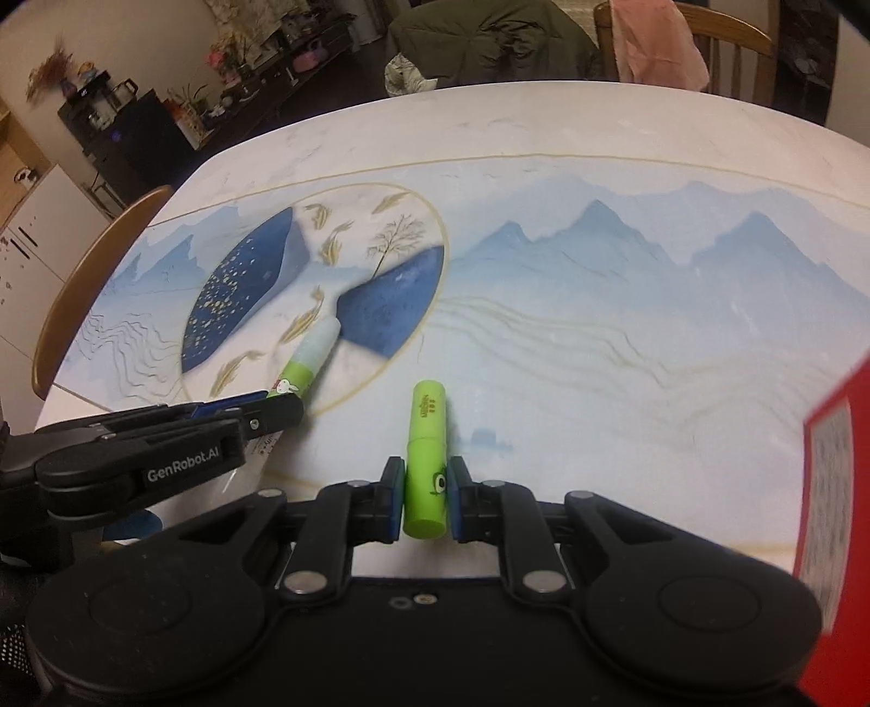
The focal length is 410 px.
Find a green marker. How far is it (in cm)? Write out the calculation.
Location: (427, 440)
Edges: (407, 459), (446, 459)
Apparent size = 446 − 407 = 39 px
Real size ≈ 1.4 cm
Distance from the camera = focal length × real size / apparent size = 410 × 1.4 / 39 = 14.7 cm
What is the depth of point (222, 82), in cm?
224.4
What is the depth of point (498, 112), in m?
0.361
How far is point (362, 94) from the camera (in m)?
2.461
